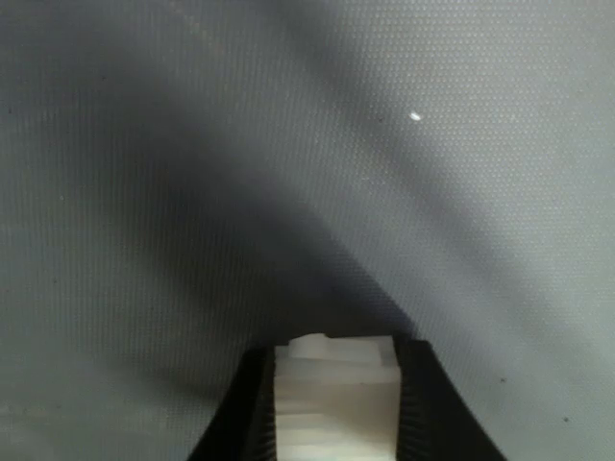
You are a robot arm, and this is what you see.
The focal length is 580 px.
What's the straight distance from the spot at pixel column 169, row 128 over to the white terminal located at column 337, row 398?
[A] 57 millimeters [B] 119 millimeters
A
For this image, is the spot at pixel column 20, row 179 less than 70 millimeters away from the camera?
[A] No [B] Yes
A
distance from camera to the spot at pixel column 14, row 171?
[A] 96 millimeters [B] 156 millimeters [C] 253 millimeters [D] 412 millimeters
A
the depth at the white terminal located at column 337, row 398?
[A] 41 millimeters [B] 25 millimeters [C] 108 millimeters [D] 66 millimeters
C
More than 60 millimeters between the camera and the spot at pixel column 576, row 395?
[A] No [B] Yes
B
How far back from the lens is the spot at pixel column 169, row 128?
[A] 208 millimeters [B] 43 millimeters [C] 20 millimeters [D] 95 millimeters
D
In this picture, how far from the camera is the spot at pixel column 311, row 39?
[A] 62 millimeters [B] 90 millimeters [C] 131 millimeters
B
